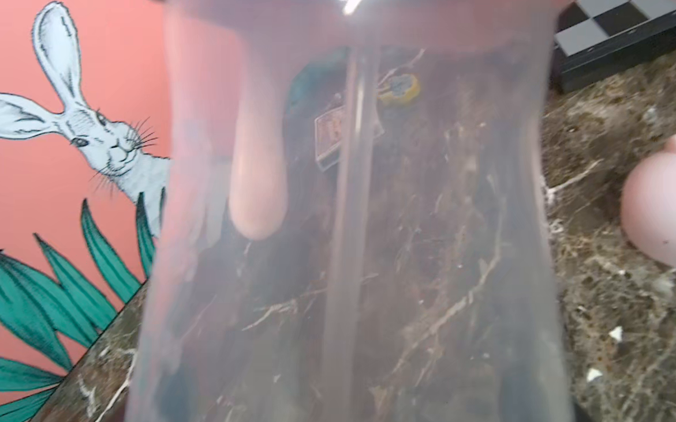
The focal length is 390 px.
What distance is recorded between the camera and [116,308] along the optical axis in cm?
55.4

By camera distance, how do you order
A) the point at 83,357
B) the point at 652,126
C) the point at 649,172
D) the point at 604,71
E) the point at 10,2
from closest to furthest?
the point at 649,172, the point at 652,126, the point at 604,71, the point at 10,2, the point at 83,357

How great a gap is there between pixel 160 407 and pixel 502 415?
74 millimetres

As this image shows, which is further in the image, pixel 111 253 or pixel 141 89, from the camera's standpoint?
pixel 111 253

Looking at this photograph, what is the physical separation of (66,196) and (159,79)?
0.173m

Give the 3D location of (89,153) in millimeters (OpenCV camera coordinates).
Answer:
(-302, -68, 466)

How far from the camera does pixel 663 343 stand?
0.786 feet

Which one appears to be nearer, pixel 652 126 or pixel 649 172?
pixel 649 172

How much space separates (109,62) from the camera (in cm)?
44.5

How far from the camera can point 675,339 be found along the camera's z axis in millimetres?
238

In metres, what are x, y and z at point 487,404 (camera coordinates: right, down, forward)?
(0.045, 0.054, 0.126)

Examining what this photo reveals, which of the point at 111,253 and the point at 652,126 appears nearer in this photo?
the point at 652,126

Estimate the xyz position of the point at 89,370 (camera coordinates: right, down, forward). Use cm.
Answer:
(-29.8, 17.6, 49.1)

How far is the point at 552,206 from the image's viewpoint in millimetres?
309

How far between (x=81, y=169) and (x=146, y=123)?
0.091 meters

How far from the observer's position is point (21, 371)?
0.507 meters

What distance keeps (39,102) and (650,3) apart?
612mm

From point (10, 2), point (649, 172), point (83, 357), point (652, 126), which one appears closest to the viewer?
point (649, 172)

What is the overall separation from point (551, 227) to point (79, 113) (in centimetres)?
50.3

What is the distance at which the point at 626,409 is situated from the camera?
0.774ft

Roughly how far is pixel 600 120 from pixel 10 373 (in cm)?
69.6

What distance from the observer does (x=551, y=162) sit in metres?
0.326

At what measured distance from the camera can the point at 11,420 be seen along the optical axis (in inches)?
20.55
